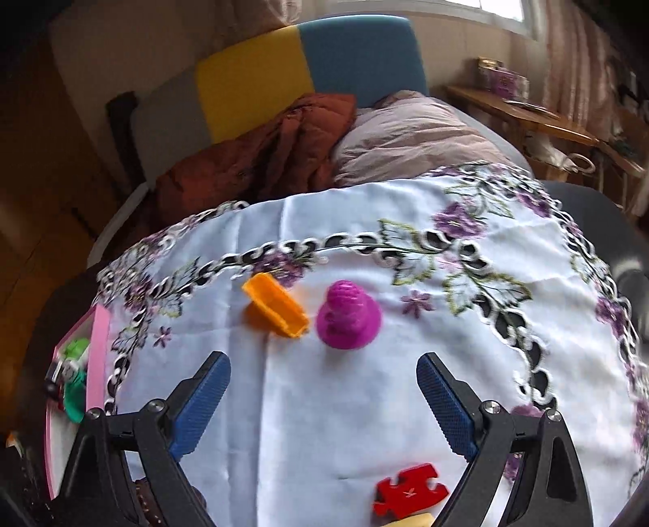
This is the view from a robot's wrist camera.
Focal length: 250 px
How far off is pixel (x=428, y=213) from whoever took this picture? approximately 26.6 cm
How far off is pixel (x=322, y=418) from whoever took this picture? approximately 16.3 cm
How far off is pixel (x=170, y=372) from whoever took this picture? approximately 20.6 cm
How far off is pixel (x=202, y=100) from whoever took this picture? approximately 60.4 cm
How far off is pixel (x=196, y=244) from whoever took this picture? approximately 32.6 cm
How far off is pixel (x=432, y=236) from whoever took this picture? approximately 24.4 cm
